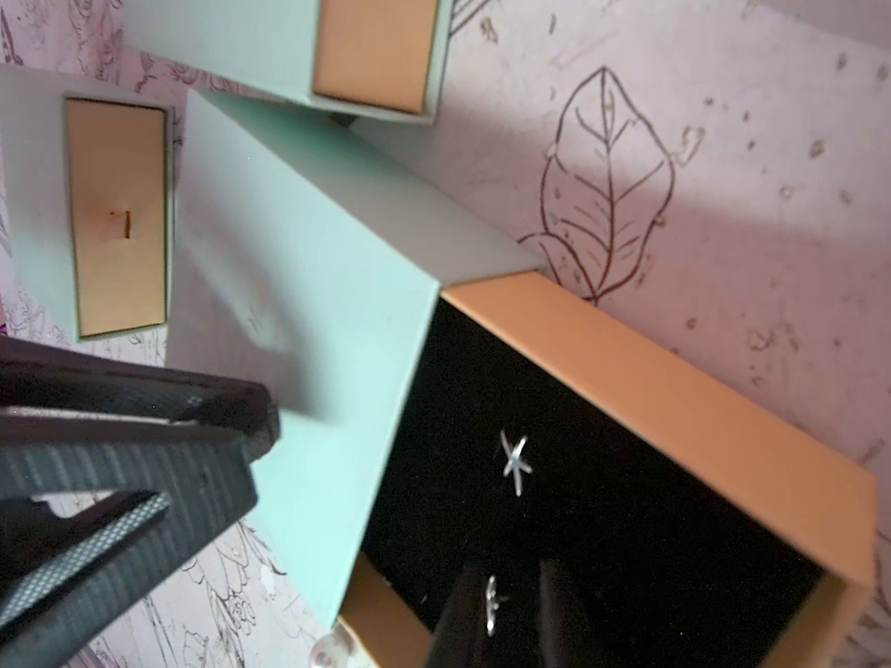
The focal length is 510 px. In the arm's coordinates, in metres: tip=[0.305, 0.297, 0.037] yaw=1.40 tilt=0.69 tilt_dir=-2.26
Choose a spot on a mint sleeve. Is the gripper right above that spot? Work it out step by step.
Mint sleeve: at (332, 363)
Where the gripper would land: (536, 571)
Error right in the picture ≈ -0.041 m
Error up in the picture ≈ 0.037 m
Picture right, in the arm's axes = (cos(yaw), sin(yaw)) = (cos(1.40), sin(1.40)) = (0.170, 0.985)
Picture up, in the arm's axes = (-sin(yaw), cos(yaw)) = (-0.985, 0.170)
Move = error right × picture right + error up × picture up = -0.041 × (0.170, 0.985) + 0.037 × (-0.985, 0.170) = (-0.043, -0.034) m
New position = tip + move = (0.305, 0.297) + (-0.043, -0.034) = (0.262, 0.263) m
Length of the move = √((-0.043)² + (-0.034)²) = 0.055 m
Lined up (within 0.02 m)? 0.055 ≥ 0.02, so no
